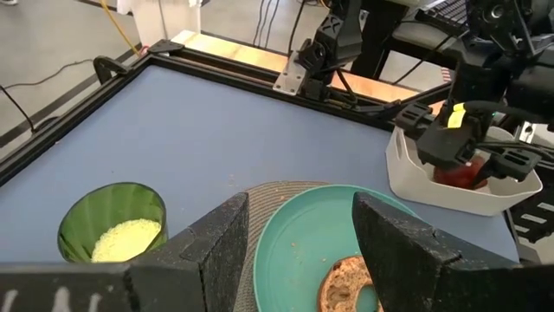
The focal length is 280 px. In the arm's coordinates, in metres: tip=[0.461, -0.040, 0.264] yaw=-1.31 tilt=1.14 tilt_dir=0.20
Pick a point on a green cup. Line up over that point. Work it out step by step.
Green cup: pixel (124, 202)
Spot straight below the gripper: below the picture
Gap right in the picture ≈ -0.153 m
Gap up in the picture ≈ 0.110 m
Picture right, in the arm's axes = (cos(yaw), sin(yaw)) = (cos(-1.31), sin(-1.31)) = (0.258, -0.966)
Picture up, in the arm's axes = (-sin(yaw), cos(yaw)) = (0.966, 0.258)
Move = gap right × picture right + gap up × picture up = -0.153 × (0.258, -0.966) + 0.110 × (0.966, 0.258) = (0.067, 0.176) m
Goal = tip + move = (0.461, -0.040) + (0.067, 0.176) = (0.528, 0.136) m
Length of the move = √(0.067² + 0.176²) = 0.188 m
Lined up before moving (within 0.02 m)? 0.188 ≥ 0.02, so no
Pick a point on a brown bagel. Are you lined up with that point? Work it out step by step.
Brown bagel: pixel (347, 278)
Spot straight below the gripper: below the picture
Gap right in the picture ≈ 0.099 m
Gap up in the picture ≈ 0.069 m
Picture right, in the arm's axes = (cos(yaw), sin(yaw)) = (cos(-1.31), sin(-1.31)) = (0.258, -0.966)
Picture up, in the arm's axes = (-sin(yaw), cos(yaw)) = (0.966, 0.258)
Move = gap right × picture right + gap up × picture up = 0.099 × (0.258, -0.966) + 0.069 × (0.966, 0.258) = (0.092, -0.078) m
Goal = tip + move = (0.461, -0.040) + (0.092, -0.078) = (0.553, -0.118) m
Length of the move = √(0.092² + (-0.078)²) = 0.121 m
Lined up (within 0.02 m)? 0.121 ≥ 0.02, so no
